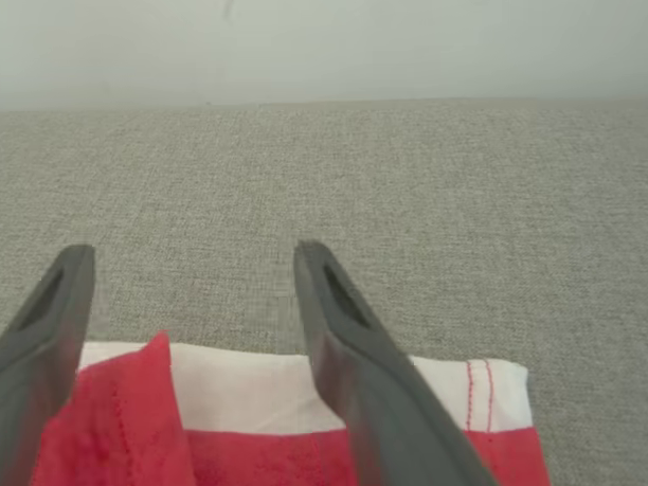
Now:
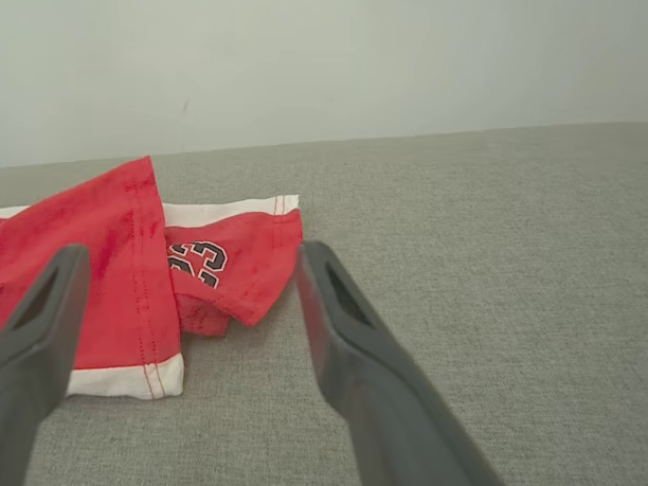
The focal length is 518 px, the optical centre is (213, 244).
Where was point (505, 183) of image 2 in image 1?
out of view
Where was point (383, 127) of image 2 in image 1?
[576, 26]
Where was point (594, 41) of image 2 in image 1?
out of view
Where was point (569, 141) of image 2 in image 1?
out of view
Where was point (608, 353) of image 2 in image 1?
out of view
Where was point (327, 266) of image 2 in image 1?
on the gripper
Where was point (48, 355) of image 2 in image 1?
on the gripper
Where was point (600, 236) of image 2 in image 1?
out of view
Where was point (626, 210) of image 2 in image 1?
out of view
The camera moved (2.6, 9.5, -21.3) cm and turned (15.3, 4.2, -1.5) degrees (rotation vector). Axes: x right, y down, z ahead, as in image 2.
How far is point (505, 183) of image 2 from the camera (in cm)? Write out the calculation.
Match in image 1: out of view, so can't triangulate
Estimated depth ≈ 35.7 cm
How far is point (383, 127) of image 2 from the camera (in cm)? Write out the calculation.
Match in image 1: (576, 26)
Lens distortion: too large to triangulate
Estimated depth ≈ 61.5 cm
